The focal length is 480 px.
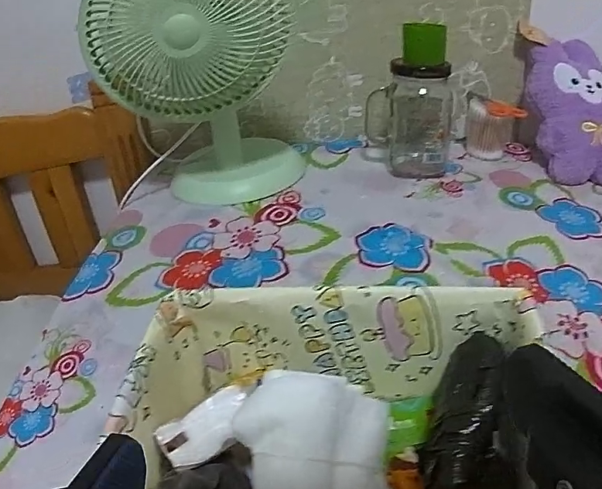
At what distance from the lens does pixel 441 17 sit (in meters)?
0.589

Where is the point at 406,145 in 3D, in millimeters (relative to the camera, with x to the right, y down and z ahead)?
(122, -119, 545)

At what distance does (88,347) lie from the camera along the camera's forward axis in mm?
361

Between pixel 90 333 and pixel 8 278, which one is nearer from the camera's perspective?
pixel 90 333

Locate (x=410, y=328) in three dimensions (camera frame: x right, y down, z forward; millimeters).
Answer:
(57, 43, 241)

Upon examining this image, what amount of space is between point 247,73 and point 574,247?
370mm

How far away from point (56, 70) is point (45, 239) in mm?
315

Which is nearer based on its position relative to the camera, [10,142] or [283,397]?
[283,397]

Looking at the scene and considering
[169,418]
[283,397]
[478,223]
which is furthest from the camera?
[478,223]

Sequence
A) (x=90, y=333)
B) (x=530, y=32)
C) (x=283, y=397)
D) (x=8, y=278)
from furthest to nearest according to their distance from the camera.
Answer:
1. (x=8, y=278)
2. (x=530, y=32)
3. (x=90, y=333)
4. (x=283, y=397)

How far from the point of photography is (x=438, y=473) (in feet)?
0.590

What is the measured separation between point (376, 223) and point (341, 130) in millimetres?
252

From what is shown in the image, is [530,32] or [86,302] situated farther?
[530,32]

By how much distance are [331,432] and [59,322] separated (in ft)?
1.035

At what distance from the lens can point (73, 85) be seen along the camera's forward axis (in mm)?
643

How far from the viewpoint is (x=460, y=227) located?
46.7 centimetres

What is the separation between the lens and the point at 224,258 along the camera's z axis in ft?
1.489

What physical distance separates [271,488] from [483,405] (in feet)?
0.334

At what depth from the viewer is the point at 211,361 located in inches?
10.51

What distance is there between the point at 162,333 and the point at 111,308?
7.94 inches

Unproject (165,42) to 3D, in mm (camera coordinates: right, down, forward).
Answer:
(-127, -189, 402)

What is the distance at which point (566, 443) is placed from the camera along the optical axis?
0.205ft

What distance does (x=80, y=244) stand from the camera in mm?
768
